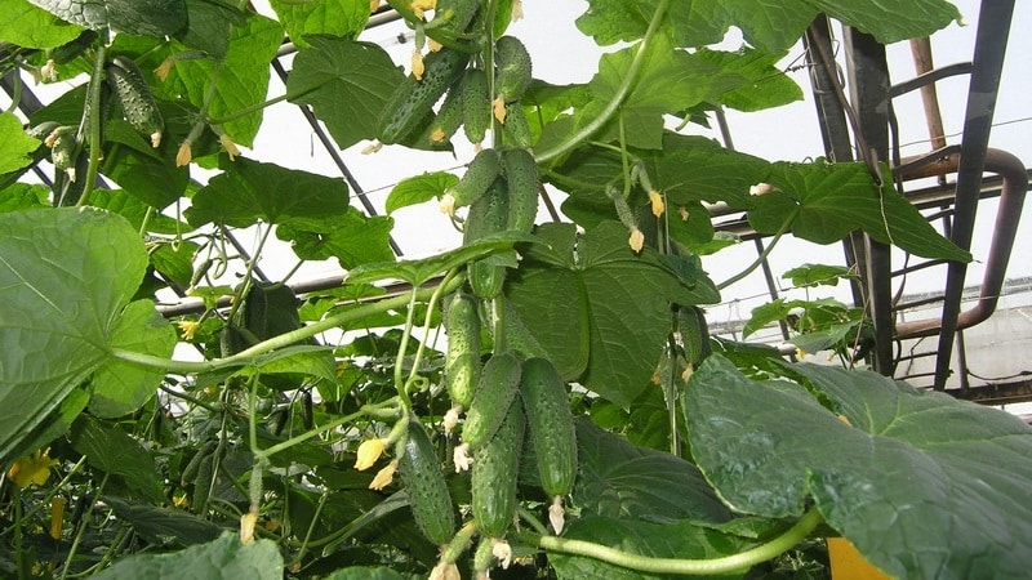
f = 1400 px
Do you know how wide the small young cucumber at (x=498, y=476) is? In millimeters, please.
26 mm
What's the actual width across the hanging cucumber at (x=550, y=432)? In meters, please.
0.027 m
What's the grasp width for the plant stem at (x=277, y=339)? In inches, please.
0.3 in
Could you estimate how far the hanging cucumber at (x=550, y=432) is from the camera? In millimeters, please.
859 mm
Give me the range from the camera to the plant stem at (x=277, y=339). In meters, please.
0.902 m
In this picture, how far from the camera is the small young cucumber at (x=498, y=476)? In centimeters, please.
82.4 cm
